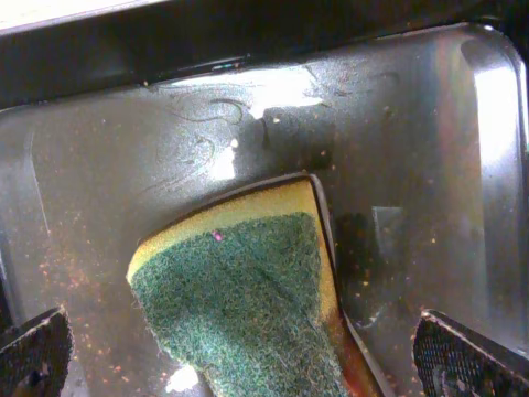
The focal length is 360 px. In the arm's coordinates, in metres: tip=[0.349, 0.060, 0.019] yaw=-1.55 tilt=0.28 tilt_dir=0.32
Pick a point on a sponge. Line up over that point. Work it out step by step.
Sponge: pixel (230, 275)
Spot straight below the gripper: (240, 328)
Error right in the picture ≈ -0.003 m
Error up in the picture ≈ 0.015 m
Picture right, in the arm's axes = (cos(yaw), sin(yaw)) = (cos(-1.55), sin(-1.55)) = (0.021, -1.000)
Picture up, in the arm's axes = (-sin(yaw), cos(yaw)) = (1.000, 0.021)
Move = error right * picture right + error up * picture up = -0.003 * (0.021, -1.000) + 0.015 * (1.000, 0.021) = (0.015, 0.003) m
Goal = tip + move = (0.349, 0.060) + (0.015, 0.003) = (0.364, 0.063) m
Length of the move = sqrt(0.015^2 + 0.003^2) = 0.015 m
Already lined up (within 0.02 m)? 0.015 < 0.02, so yes
